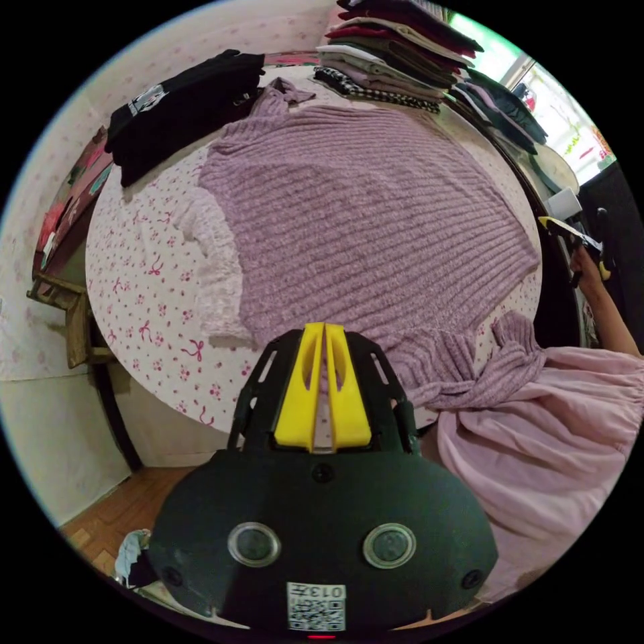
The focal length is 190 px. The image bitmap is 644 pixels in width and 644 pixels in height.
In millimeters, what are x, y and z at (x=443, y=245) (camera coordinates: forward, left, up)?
(229, -173, 118)

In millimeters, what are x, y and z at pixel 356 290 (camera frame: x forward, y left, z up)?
(211, -36, 42)

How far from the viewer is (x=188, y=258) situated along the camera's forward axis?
0.670 feet

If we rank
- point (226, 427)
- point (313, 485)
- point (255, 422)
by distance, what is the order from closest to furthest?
point (313, 485), point (255, 422), point (226, 427)

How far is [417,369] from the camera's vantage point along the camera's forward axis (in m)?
0.207

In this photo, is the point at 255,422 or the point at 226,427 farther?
the point at 226,427

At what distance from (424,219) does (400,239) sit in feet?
0.204

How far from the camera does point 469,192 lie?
251mm

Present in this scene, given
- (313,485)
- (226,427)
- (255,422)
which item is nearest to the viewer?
(313,485)

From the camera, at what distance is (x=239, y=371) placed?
0.200 m

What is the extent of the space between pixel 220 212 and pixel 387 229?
0.222m

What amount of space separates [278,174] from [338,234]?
0.411 ft

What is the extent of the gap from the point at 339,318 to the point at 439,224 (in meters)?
0.217

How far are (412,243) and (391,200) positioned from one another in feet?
0.234

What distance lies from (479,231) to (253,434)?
413 mm

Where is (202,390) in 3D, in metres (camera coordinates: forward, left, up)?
(0.194, 0.148, -0.076)

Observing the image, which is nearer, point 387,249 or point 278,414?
point 278,414

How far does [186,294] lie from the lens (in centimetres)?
20.0

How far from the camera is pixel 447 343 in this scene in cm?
21.6

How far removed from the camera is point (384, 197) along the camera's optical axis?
0.221 metres

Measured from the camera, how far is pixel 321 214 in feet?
0.686

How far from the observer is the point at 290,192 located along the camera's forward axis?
0.206m

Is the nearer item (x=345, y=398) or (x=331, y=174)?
(x=345, y=398)
